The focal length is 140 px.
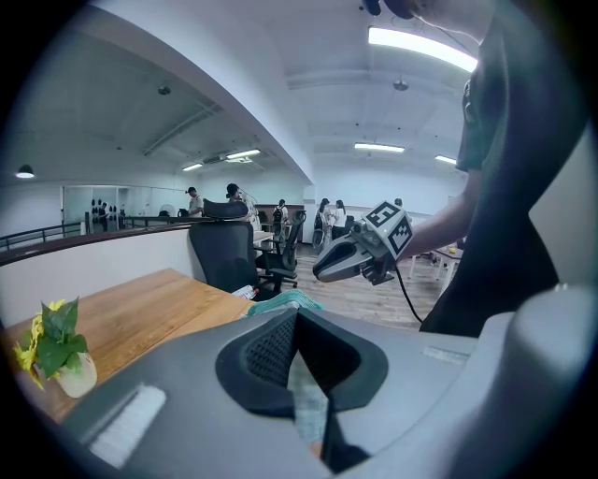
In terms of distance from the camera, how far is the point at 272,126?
157.5 centimetres

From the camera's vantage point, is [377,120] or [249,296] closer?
[249,296]

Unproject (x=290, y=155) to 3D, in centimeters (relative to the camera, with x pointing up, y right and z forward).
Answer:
(145.8, -14.4, 226.9)

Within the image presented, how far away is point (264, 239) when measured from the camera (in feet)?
6.550

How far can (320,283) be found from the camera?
7.302 ft

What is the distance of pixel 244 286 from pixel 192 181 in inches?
248.13

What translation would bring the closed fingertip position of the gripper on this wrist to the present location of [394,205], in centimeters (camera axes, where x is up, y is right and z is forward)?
(11.3, 16.5, 11.0)

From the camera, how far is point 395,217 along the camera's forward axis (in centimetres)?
20.4

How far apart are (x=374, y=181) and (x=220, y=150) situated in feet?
16.138

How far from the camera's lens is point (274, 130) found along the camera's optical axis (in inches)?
64.17

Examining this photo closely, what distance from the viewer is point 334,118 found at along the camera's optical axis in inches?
97.28

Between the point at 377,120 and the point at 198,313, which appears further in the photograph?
the point at 377,120

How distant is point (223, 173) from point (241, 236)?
16.735 feet

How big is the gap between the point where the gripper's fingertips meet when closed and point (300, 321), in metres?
0.017

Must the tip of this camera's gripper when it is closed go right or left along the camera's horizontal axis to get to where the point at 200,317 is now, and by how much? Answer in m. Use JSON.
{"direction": "left", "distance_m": 0.311}

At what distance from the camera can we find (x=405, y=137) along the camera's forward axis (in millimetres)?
2435

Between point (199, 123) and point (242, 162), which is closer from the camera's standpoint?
point (199, 123)

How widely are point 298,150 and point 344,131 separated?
1389mm

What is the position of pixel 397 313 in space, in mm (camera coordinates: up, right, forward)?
(-906, 1191, 1367)

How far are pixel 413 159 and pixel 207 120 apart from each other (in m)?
5.573

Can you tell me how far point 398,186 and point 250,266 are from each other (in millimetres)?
4432

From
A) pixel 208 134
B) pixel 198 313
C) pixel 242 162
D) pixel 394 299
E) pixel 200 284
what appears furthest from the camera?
pixel 242 162

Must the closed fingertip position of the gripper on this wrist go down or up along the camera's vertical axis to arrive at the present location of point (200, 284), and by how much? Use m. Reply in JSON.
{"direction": "down", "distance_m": 0.150}

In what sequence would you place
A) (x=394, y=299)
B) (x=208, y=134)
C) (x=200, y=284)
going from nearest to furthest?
(x=200, y=284), (x=394, y=299), (x=208, y=134)

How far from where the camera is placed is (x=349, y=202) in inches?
158.85

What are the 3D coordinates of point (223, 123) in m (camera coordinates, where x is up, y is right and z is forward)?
(2.751, -1.772, 2.556)

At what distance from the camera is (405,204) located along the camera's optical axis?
11.433 feet
